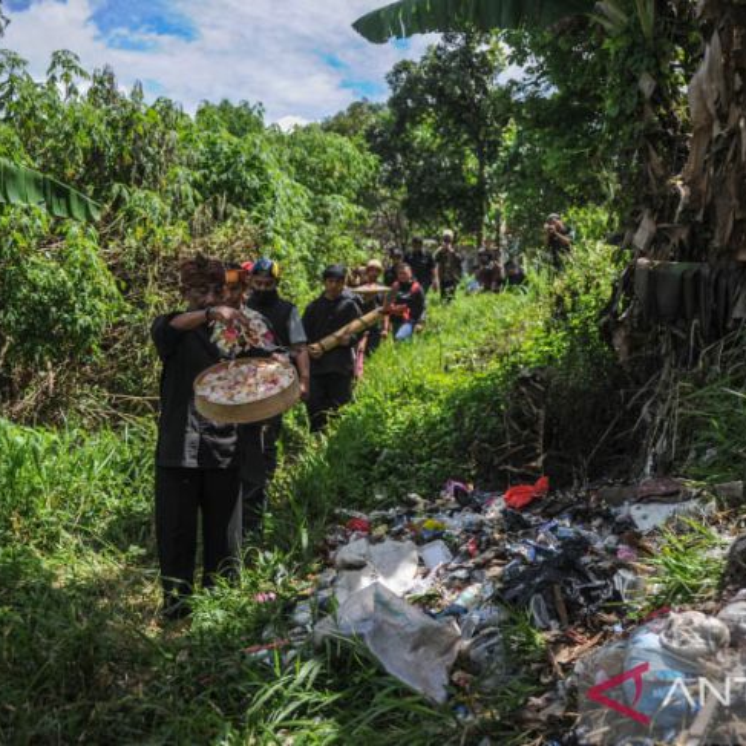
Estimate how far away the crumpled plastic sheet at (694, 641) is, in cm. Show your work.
Endpoints: (660, 631), (725, 659)
Physical size ~ 24.2 cm
Size in pixels = sqrt((725 - 660)**2 + (659 - 631)**2) = 71 px
Focal length ~ 850 px
Distance = focal length * physical size / size in pixels = 850 * 24.2 / 71 = 289.7 cm
